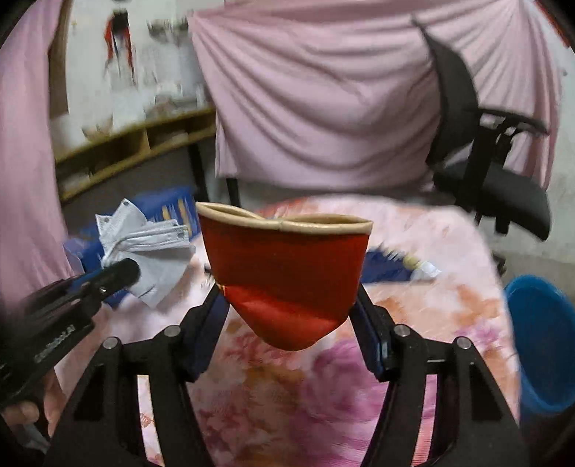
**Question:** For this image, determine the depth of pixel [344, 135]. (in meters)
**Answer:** 0.911 meters

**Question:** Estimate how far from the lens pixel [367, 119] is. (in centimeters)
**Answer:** 83.3 centimeters

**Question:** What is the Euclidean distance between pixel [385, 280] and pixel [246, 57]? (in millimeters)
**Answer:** 1155 millimeters

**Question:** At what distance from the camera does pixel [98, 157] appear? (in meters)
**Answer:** 0.706 meters

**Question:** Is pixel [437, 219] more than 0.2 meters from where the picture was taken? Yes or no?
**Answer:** yes

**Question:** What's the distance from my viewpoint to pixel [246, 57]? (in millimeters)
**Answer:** 852 millimeters

